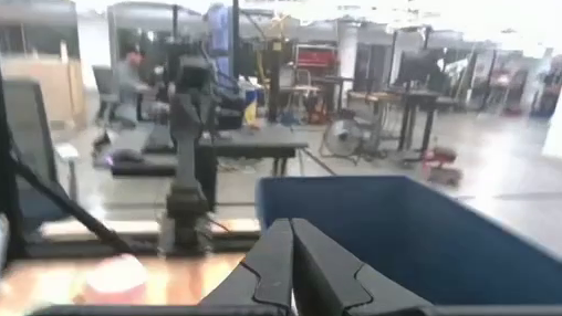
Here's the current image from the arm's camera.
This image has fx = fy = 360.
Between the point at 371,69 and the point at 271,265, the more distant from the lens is the point at 371,69.
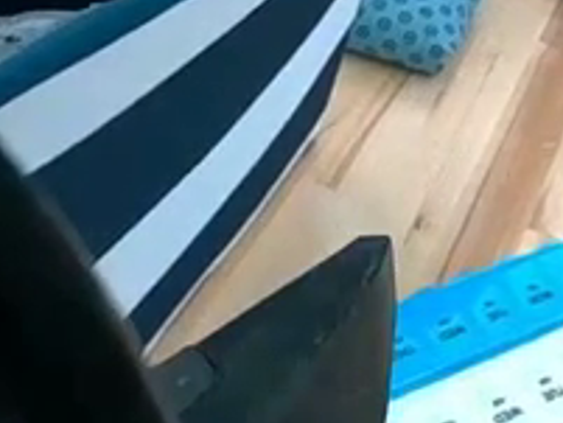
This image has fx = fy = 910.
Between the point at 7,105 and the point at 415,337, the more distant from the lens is the point at 415,337.
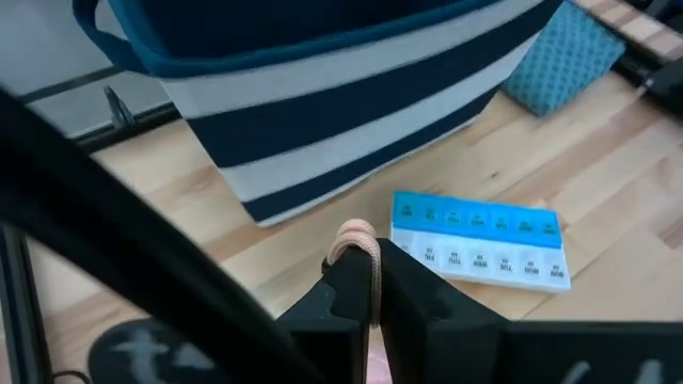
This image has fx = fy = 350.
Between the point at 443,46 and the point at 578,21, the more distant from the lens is the point at 578,21.
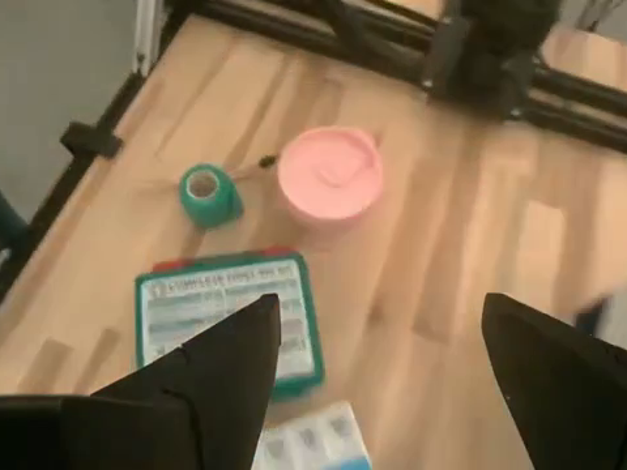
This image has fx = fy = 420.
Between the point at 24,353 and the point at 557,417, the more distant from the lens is the point at 24,353.
